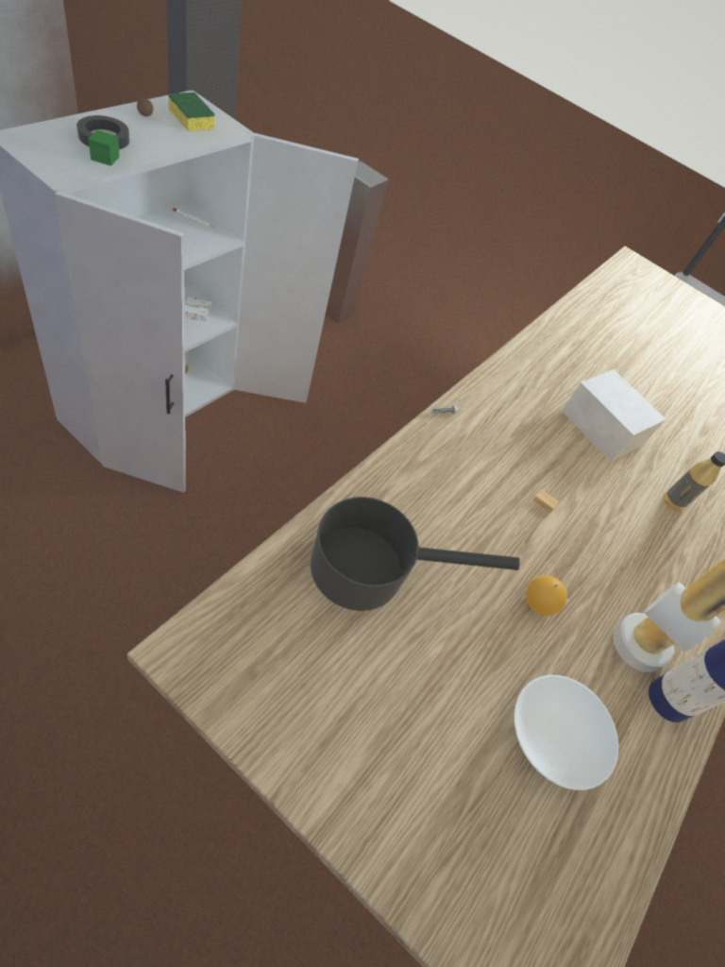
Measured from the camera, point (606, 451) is 4.6 feet away.
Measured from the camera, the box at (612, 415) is 4.4 feet away.
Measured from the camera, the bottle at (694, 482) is 4.2 feet away.
